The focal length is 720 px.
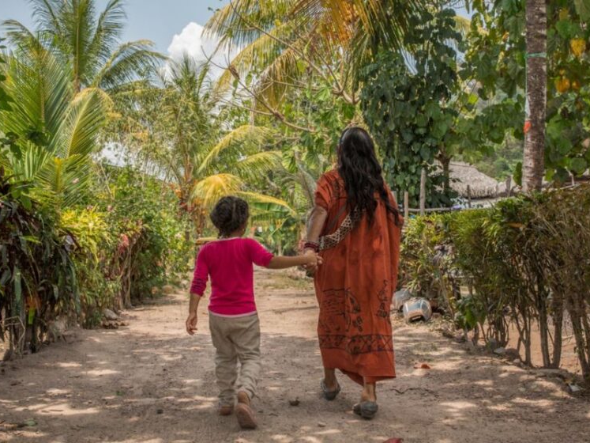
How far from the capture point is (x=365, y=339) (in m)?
4.50

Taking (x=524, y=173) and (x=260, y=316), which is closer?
(x=524, y=173)

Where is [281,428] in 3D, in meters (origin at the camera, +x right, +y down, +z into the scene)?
(-0.08, 1.21, 4.21)

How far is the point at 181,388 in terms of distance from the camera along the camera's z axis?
17.5 feet

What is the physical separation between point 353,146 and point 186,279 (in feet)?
42.0

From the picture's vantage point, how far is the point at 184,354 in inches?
273

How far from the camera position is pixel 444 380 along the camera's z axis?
5595 mm

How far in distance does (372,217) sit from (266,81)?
12053 millimetres

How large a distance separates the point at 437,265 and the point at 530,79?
7.34ft

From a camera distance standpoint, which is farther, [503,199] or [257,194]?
[257,194]

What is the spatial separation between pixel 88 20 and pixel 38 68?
13.2 meters

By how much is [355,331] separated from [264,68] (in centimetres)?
1264

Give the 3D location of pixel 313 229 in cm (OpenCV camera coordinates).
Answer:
(12, 5, 460)

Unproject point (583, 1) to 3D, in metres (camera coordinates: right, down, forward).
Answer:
(3.19, -2.43, 7.89)

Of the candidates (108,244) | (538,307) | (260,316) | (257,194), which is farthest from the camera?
(257,194)

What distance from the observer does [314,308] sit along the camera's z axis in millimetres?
11997

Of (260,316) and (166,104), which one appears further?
(166,104)

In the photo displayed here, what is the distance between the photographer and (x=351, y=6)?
34.1 ft

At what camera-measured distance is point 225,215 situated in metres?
4.44

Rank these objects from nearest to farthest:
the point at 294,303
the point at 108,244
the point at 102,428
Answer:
the point at 102,428, the point at 108,244, the point at 294,303

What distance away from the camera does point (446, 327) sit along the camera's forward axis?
7887 mm

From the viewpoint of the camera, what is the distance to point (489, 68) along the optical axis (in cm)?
938

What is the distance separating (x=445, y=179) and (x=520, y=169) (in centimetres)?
299
